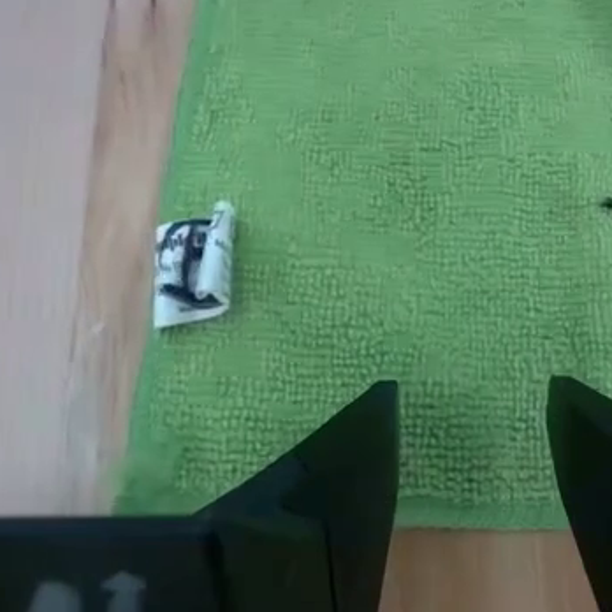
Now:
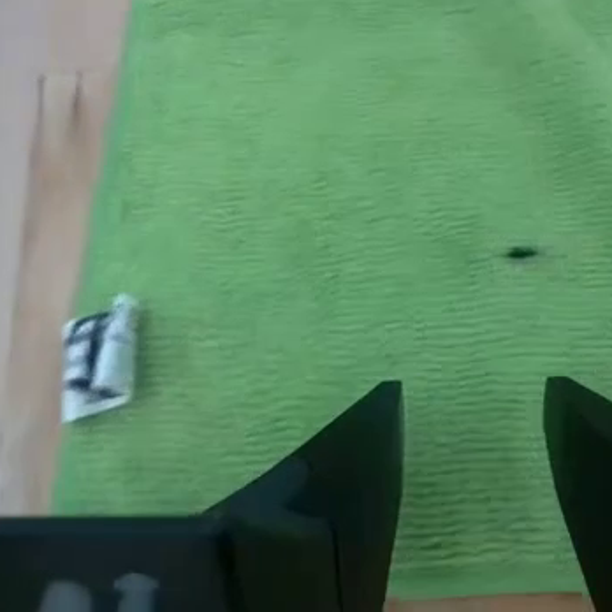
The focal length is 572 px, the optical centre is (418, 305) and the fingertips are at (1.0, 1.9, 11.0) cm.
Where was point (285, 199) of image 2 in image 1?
[380, 126]
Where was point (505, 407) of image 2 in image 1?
[601, 348]
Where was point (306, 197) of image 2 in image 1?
[402, 127]
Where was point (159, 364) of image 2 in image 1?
[254, 279]
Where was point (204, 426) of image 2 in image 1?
[299, 345]
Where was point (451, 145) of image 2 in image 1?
[546, 88]
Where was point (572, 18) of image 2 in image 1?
out of view
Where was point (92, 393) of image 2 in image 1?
[189, 299]
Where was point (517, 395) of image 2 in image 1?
out of view
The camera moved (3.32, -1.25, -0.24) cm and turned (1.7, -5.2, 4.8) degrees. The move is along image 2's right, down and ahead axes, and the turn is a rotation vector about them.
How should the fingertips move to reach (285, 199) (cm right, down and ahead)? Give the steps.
Same point in image 1: (380, 126)
Lens distortion: small
Corrected for the turn = (380, 126) rotated by (-1.7, 5.2, -4.8) degrees = (418, 147)
Shift in x = 418 - 285 = 133 px
Pixels from centre = 418 - 418 = 0 px
Depth = (focal length * move right - pixels from centre * move ahead) / shift = (572 * 3.32 - 0 * (-0.24)) / 133 = (1899.04 - 0) / 133 = 1899.04 / 133 = 14.3 cm
Right of the camera = (x - centre x) * depth / focal length = (285 - 418) * 14.3 / 572 = -3.3 cm
Down from the camera = (y - centre y) * depth / focal length = (199 - 305) * 14.3 / 572 = -2.7 cm
From the fingertips = (right, down, depth) - fingertips = (-3.3, -2.7, 14.3) - (1.0, 1.9, 11.0) = (-4.3, -4.6, 3.3) cm
Would the fingertips close on that exact spot? no
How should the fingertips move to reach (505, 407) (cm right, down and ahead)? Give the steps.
Same point in image 1: (601, 348)
Lens distortion: small
Corrected for the turn = (601, 348) rotated by (-1.7, 5.2, -4.8) degrees = (664, 349)
Shift in x = 664 - 505 = 159 px
Pixels from centre = 664 - 418 = 246 px
Depth = (focal length * move right - pixels from centre * move ahead) / shift = (572 * 3.32 - 246 * (-0.24)) / 159 = (1899.04 - (-59.04)) / 159 = 1958.08 / 159 = 12.3 cm
Right of the camera = (x - centre x) * depth / focal length = (505 - 418) * 12.3 / 572 = 1.9 cm
Down from the camera = (y - centre y) * depth / focal length = (407 - 305) * 12.3 / 572 = 2.2 cm
From the fingertips = (right, down, depth) - fingertips = (1.9, 2.2, 12.3) - (1.0, 1.9, 11.0) = (0.9, 0.3, 1.3) cm
Would the fingertips close on that exact spot? maybe
